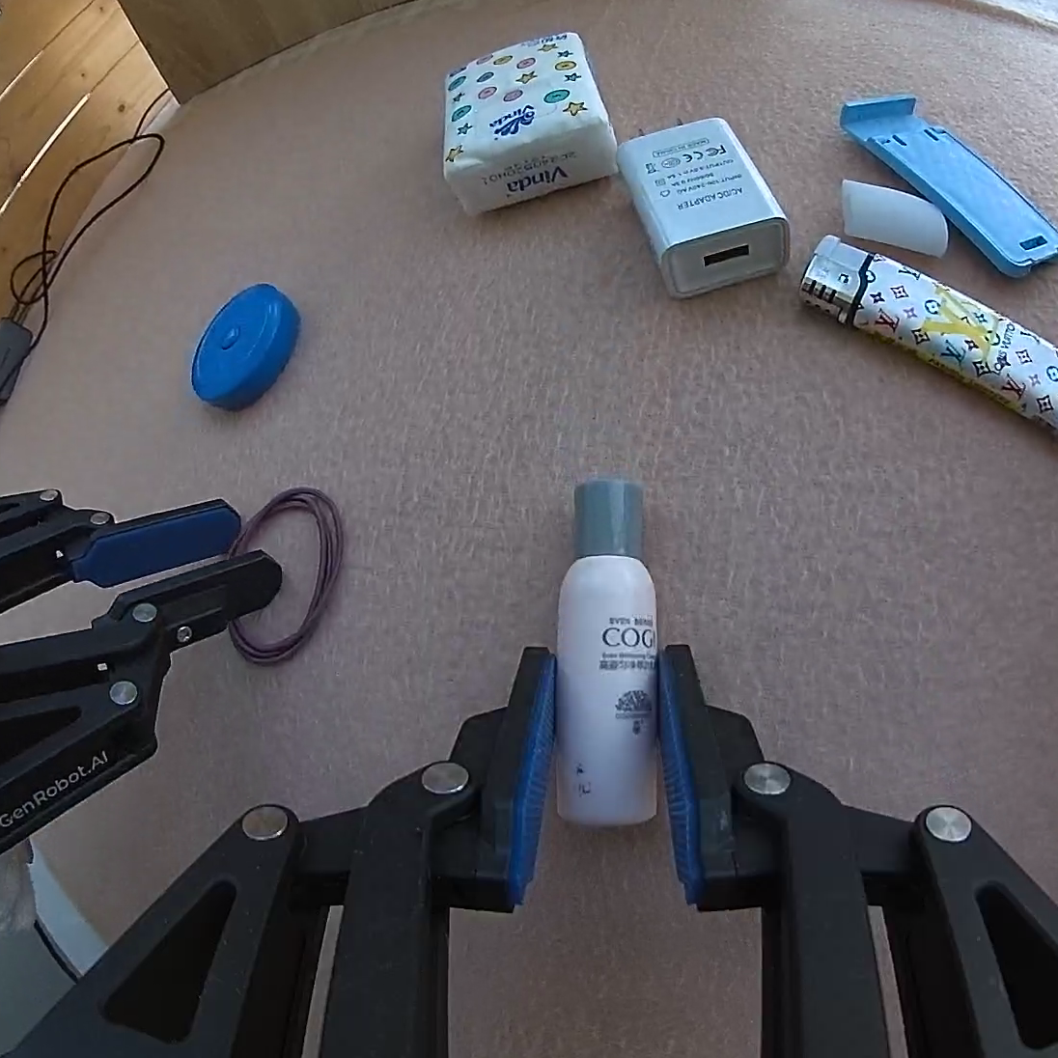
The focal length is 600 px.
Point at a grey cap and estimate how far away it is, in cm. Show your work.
Position in the image: (608, 519)
Endpoints: (608, 479), (608, 554)
Apparent size = 554 - 479 = 75 px
True size ~ 1.6 cm
Depth = focal length * true size / apparent size = 600 * 1.6 / 75 = 12.8 cm
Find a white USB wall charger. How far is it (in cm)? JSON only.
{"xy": [704, 205], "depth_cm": 13.3}
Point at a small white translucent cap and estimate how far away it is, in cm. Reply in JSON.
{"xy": [892, 214], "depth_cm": 13.3}
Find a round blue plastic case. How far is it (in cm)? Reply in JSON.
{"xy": [247, 345], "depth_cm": 17.8}
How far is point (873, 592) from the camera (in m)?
0.120
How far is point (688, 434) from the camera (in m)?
0.141
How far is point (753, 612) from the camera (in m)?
0.126
